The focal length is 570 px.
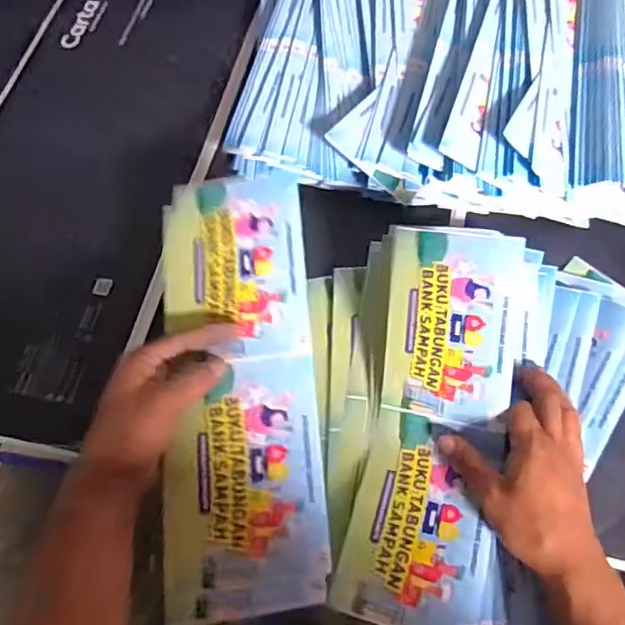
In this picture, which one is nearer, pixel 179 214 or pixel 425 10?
pixel 179 214

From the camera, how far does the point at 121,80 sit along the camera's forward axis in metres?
0.705

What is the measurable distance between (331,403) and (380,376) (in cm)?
5.1

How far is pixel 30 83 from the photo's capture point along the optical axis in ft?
2.336

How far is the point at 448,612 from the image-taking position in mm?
424

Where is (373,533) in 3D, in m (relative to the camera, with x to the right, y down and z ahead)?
(0.049, 0.167, 0.461)

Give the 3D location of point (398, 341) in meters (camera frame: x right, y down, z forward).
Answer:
(0.074, 0.023, 0.488)

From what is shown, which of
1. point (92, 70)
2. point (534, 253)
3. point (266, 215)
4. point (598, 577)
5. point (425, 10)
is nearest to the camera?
point (598, 577)

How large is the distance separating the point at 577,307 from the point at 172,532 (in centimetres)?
38.2

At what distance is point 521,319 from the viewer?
49.8cm

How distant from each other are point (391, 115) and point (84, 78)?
0.396 m

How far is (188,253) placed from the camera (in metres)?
0.476

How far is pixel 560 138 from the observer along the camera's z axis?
52.7cm

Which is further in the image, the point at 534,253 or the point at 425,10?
the point at 425,10

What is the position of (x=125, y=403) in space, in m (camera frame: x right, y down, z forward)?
(-0.128, 0.060, 0.423)

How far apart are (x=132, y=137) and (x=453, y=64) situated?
15.10 inches

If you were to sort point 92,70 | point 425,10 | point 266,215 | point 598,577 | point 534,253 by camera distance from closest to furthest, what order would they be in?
point 598,577, point 266,215, point 534,253, point 425,10, point 92,70

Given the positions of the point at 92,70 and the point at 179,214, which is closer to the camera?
the point at 179,214

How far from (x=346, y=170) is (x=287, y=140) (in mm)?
69

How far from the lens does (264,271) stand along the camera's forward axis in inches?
18.26

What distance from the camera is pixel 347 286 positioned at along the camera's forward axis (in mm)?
555

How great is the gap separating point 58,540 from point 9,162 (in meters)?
0.442

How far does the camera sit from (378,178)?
1.808ft
